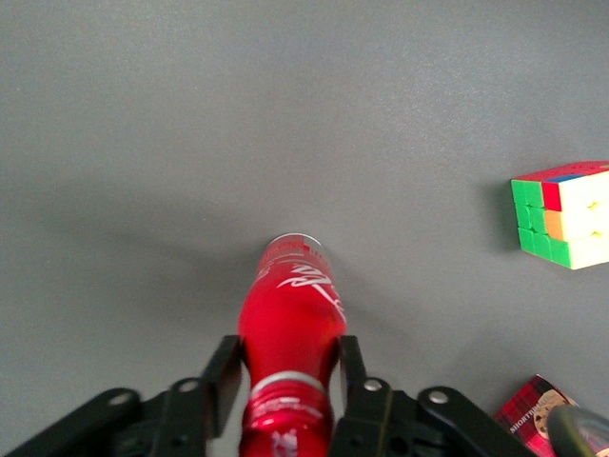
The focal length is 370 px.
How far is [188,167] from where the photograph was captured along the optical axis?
271 millimetres

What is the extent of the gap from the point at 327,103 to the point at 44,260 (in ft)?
0.816

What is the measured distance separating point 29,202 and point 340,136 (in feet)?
0.785

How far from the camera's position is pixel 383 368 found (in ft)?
0.990

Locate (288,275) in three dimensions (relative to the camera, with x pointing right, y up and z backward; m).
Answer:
(-0.010, -0.023, -0.178)

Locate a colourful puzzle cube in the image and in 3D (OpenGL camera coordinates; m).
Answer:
(563, 211), at (0.158, 0.011, -0.226)

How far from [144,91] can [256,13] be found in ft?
0.317

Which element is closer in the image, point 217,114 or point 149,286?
point 217,114

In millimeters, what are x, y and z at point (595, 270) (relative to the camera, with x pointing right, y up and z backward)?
(227, -33, -288)

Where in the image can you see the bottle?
[290,305]

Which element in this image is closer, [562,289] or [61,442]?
[61,442]

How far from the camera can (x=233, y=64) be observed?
0.258 m

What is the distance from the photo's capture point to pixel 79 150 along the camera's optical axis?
0.268 meters

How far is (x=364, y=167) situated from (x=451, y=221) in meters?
0.079

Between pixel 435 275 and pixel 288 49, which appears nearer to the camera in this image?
pixel 288 49

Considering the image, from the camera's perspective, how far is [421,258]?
11.22 inches

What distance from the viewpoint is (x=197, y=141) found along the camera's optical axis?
0.268 meters

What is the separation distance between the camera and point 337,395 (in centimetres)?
28.4

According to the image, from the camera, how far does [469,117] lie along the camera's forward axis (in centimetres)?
26.6

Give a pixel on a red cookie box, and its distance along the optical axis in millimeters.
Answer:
(533, 419), 279 millimeters
